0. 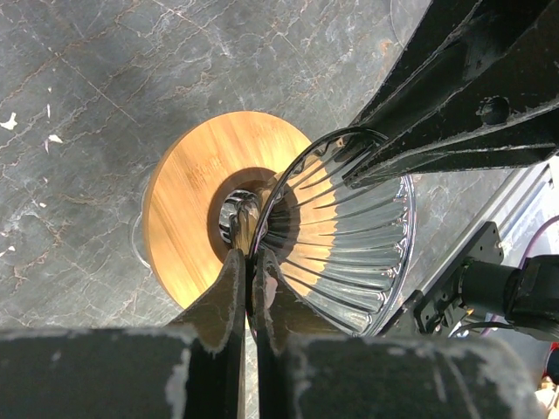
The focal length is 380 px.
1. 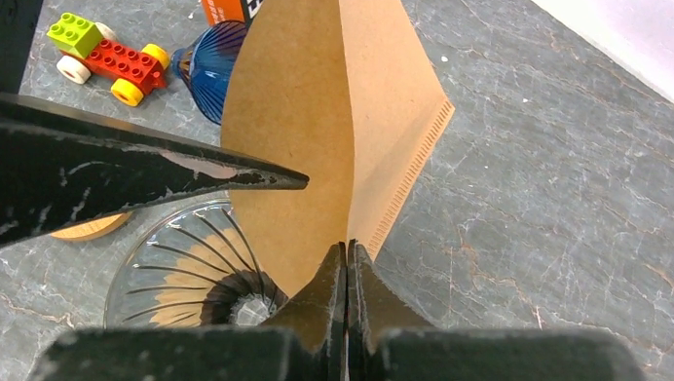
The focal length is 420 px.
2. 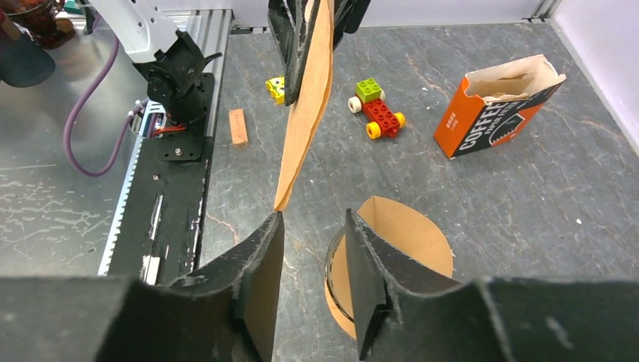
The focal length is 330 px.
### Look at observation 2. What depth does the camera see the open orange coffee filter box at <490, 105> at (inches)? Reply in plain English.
16.6 inches, roughly.

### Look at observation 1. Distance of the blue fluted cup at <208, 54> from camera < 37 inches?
Yep.

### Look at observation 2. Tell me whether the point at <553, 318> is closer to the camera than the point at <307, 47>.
Yep.

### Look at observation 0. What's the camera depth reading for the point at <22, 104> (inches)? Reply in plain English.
I'd say 8.6 inches.

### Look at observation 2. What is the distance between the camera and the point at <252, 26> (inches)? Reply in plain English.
It's roughly 29.9 inches from the lens.

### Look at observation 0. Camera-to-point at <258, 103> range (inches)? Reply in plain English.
Estimated at 12.5 inches.

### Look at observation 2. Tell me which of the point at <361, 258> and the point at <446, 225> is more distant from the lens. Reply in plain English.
It would be the point at <446, 225>.

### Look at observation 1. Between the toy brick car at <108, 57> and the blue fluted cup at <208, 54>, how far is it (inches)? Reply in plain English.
They're about 4.2 inches apart.

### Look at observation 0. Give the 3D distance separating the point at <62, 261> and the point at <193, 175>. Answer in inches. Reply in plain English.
Estimated: 4.8 inches.

